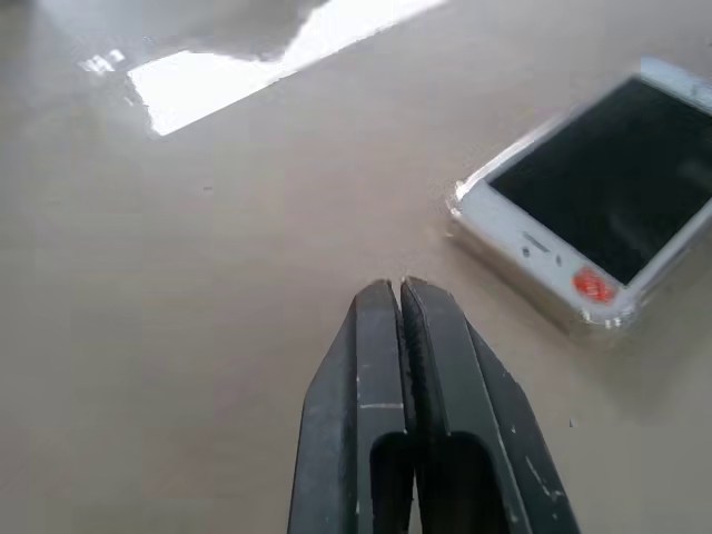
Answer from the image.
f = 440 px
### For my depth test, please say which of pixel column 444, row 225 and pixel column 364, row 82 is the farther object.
Pixel column 364, row 82.

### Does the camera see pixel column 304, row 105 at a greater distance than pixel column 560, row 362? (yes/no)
Yes.

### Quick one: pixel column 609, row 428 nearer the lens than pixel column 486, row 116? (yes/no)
Yes.

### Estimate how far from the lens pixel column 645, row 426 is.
4.0 inches.

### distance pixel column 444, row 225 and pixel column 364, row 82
3.0 inches.

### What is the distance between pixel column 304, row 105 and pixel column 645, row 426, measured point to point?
5.8 inches.

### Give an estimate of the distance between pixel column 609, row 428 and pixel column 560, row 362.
0.7 inches.

